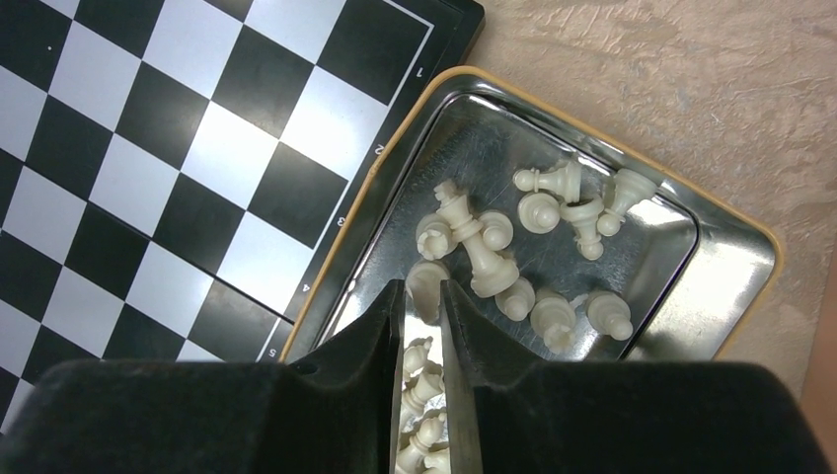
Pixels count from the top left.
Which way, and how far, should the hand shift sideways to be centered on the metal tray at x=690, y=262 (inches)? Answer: Right: 4.1 in.
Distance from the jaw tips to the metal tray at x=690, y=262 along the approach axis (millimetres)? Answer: 17 mm.
